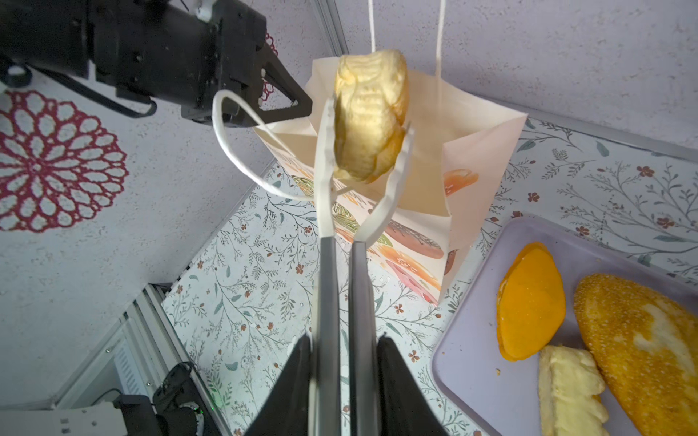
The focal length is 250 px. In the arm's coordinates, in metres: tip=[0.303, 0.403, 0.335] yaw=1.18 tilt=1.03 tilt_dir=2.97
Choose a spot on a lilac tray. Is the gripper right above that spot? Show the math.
Lilac tray: at (498, 400)
Spot straight below the gripper: (343, 351)
Offset right in the image ~ 0.093 m
Offset up in the image ~ -0.044 m
Image right, in the arm's axes = (cos(yaw), sin(yaw)) = (cos(1.18), sin(1.18)) = (0.381, 0.925)
Image up, in the arm's axes = (-sin(yaw), cos(yaw)) = (-0.925, 0.381)
Move = offset right * image right + offset up * image up = 0.093 * (0.381, 0.925) + (-0.044) * (-0.925, 0.381) = (0.076, 0.069) m
New position = tip + move = (0.303, 0.403) + (0.076, 0.069) = (0.379, 0.472) m
Distance to move = sqrt(0.076**2 + 0.069**2) = 0.103 m
Lined up (within 0.02 m)? 0.103 >= 0.02, so no
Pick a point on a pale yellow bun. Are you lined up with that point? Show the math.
Pale yellow bun: at (372, 91)
Spot straight below the gripper: (343, 351)
Offset right in the image ~ 0.022 m
Offset up in the image ~ 0.118 m
Image right, in the arm's axes = (cos(yaw), sin(yaw)) = (cos(1.18), sin(1.18)) = (0.381, 0.925)
Image up, in the arm's axes = (-sin(yaw), cos(yaw)) = (-0.925, 0.381)
Move = offset right * image right + offset up * image up = 0.022 * (0.381, 0.925) + 0.118 * (-0.925, 0.381) = (-0.101, 0.065) m
New position = tip + move = (0.303, 0.403) + (-0.101, 0.065) = (0.202, 0.468) m
Distance to move = sqrt((-0.101)**2 + 0.065**2) = 0.120 m
Lined up (within 0.02 m)? 0.120 >= 0.02, so no
